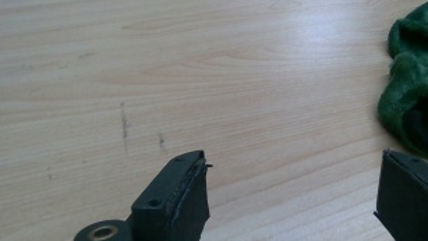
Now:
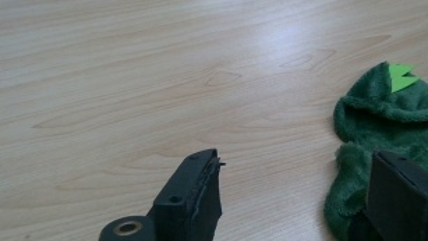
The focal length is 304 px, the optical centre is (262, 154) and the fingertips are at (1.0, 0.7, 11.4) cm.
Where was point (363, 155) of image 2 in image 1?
[416, 64]
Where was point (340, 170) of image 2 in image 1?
[394, 77]
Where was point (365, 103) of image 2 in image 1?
[421, 25]
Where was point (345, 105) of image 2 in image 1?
[400, 26]
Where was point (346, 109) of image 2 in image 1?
[401, 31]
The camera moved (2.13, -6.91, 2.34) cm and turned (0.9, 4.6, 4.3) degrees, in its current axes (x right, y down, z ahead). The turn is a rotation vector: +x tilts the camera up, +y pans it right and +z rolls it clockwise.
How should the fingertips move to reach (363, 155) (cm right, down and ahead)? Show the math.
In image 1: (416, 64)
Lens distortion: small
Without the rotation = (416, 64) rotated by (-0.9, -4.6, -4.3) degrees = (379, 62)
Shift in y = 62 - 155 = -93 px
Pixels from centre = 62 - 154 = -92 px
Depth = (focal length * move down - pixels from centre * move ahead) / shift = (304 * (-6.91) - (-92) * 2.34) / (-93) = (-2100.64 - (-215.28)) / (-93) = -1885.36 / (-93) = 20.3 cm
Right of the camera = (x - centre x) * depth / focal length = (363 - 262) * 20.3 / 304 = 6.7 cm
Down from the camera = (y - centre y) * depth / focal length = (155 - 154) * 20.3 / 304 = 0.1 cm
Offset = (right, down, depth) - fingertips = (6.7, 0.1, 20.3) - (1.0, 0.7, 11.4) = (5.7, -0.6, 8.9) cm
Between the fingers? no
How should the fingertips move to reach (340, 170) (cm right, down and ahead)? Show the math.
In image 1: (394, 77)
Lens distortion: small
Without the rotation = (394, 77) rotated by (-0.9, -4.6, -4.3) degrees = (360, 76)
Shift in y = 76 - 170 = -94 px
Pixels from centre = 76 - 154 = -78 px
Depth = (focal length * move down - pixels from centre * move ahead) / shift = (304 * (-6.91) - (-78) * 2.34) / (-94) = (-2100.64 - (-182.52)) / (-94) = -1918.12 / (-94) = 20.4 cm
Right of the camera = (x - centre x) * depth / focal length = (340 - 262) * 20.4 / 304 = 5.2 cm
Down from the camera = (y - centre y) * depth / focal length = (170 - 154) * 20.4 / 304 = 1.1 cm
Offset = (right, down, depth) - fingertips = (5.2, 1.1, 20.4) - (1.0, 0.7, 11.4) = (4.2, 0.4, 9.0) cm
Between the fingers? no
